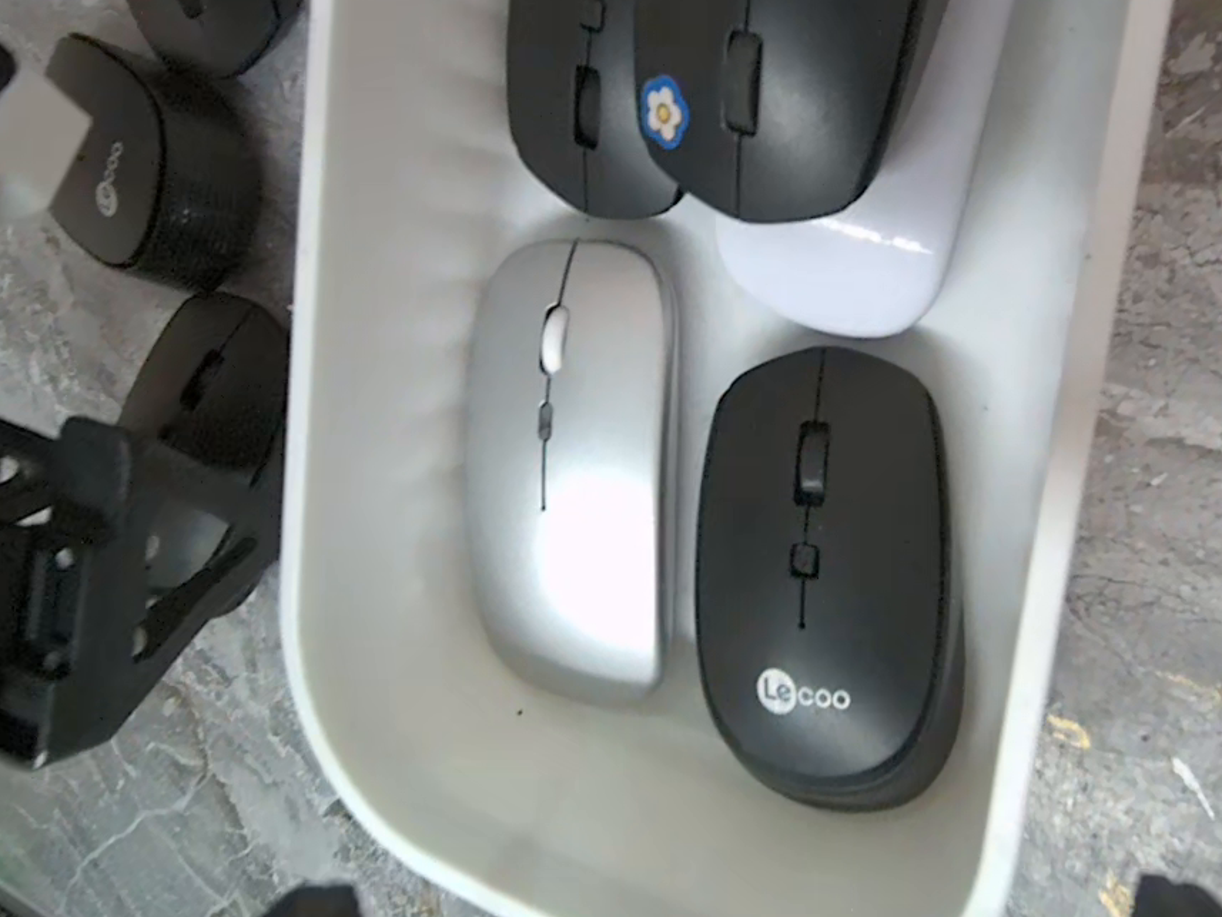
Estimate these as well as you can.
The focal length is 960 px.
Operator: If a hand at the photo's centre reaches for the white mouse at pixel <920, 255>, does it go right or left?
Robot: Right
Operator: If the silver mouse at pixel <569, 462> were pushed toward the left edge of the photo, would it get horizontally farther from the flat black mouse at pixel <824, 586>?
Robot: Yes
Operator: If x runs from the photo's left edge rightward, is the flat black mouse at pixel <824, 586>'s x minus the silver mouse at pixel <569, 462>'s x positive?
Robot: Yes
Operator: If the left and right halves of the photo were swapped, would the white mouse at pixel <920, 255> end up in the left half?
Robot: Yes
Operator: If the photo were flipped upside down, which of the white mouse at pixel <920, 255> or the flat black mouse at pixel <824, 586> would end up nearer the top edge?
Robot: The flat black mouse
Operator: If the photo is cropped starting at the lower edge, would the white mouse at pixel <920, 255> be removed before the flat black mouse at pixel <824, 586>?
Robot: No
